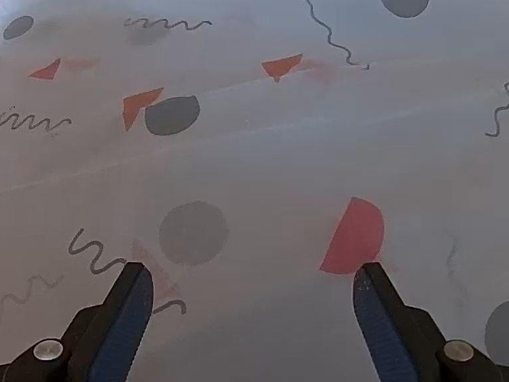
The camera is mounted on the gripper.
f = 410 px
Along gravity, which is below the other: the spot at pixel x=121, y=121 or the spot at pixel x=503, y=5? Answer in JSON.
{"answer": "spot at pixel x=121, y=121"}
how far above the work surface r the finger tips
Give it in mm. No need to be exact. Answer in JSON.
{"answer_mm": 25}
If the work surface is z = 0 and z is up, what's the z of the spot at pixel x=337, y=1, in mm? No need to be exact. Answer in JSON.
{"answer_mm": 19}
